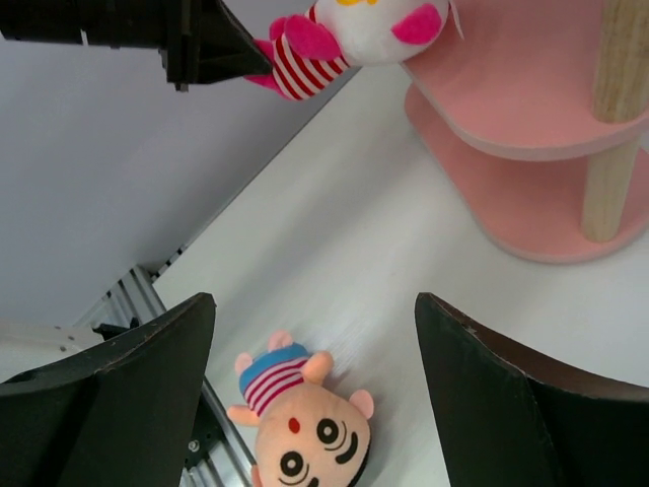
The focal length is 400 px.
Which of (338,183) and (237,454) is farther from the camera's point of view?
(338,183)

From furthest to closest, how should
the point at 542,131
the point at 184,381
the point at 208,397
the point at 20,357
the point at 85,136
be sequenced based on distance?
1. the point at 85,136
2. the point at 208,397
3. the point at 20,357
4. the point at 542,131
5. the point at 184,381

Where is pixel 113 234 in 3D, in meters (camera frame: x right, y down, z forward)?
(-0.375, -0.021, 0.700)

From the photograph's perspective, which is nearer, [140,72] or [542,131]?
[542,131]

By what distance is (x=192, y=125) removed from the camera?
689 mm

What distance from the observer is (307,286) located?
55.2 cm

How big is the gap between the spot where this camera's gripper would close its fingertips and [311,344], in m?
0.37

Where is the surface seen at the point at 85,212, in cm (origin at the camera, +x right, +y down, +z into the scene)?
(-39.6, -5.7, 65.4)

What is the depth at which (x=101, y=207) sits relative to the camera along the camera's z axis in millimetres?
666

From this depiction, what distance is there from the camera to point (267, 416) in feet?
1.29

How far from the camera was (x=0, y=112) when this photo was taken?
1.730ft

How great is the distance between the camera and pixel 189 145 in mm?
704

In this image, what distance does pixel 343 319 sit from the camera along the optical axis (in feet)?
1.64

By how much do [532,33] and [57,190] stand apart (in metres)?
0.66

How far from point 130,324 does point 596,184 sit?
2.231ft

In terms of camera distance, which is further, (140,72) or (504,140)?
(140,72)

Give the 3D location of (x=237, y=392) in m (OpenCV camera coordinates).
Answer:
(-0.113, 0.189, 0.515)

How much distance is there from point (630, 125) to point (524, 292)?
0.21 meters

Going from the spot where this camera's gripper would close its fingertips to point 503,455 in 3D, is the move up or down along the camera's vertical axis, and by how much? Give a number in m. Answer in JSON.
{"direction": "down", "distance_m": 0.022}

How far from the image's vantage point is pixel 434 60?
0.37 metres

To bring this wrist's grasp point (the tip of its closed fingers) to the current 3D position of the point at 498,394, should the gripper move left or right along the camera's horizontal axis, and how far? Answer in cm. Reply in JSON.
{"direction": "right", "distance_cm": 4.0}

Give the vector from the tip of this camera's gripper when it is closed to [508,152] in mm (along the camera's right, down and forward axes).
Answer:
(142, -91, 147)

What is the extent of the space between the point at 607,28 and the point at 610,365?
0.28 m

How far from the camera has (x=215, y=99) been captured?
692 millimetres

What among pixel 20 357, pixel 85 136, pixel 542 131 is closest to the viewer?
pixel 542 131

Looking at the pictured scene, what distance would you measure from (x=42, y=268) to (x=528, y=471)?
0.77m

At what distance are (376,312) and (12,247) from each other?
0.57 meters
